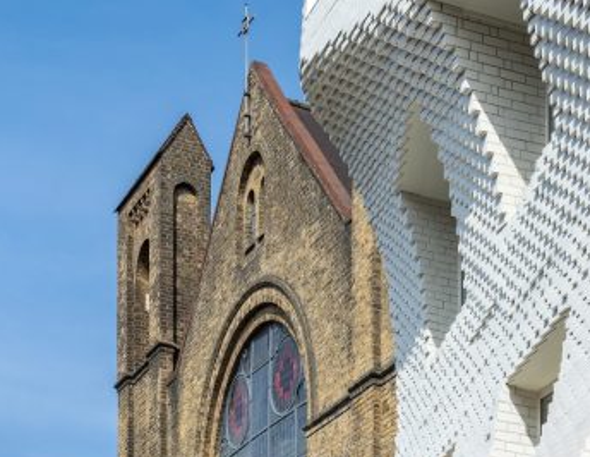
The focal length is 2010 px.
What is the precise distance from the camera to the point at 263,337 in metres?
31.9

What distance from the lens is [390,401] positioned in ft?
84.4

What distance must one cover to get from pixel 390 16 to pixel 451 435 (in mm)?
3318

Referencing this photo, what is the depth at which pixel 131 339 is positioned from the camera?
3791 cm

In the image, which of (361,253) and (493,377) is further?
(361,253)

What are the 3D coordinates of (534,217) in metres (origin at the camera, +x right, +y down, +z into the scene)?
(1.62, -0.08, 13.55)

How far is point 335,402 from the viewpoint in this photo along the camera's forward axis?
27.4 metres

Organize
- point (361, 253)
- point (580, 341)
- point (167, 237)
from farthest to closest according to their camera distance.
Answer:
point (167, 237)
point (361, 253)
point (580, 341)

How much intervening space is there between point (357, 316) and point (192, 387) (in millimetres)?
8444

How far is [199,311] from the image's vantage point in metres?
34.5

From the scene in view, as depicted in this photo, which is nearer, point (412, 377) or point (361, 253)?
point (412, 377)

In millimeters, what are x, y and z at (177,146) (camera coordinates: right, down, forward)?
(-2234, -1552, 38604)

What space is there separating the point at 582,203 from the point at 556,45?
103cm

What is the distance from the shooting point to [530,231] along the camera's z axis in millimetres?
13637

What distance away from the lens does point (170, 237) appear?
1493 inches

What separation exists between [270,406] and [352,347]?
4566mm

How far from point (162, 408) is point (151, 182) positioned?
497cm

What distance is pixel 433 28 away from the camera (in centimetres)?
1521

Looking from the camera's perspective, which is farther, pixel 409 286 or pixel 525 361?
pixel 409 286

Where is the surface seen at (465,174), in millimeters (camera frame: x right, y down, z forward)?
(1291, -410, 15165)

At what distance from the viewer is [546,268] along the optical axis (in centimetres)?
1330

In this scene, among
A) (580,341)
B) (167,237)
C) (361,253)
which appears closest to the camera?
(580,341)

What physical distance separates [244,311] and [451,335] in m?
16.8
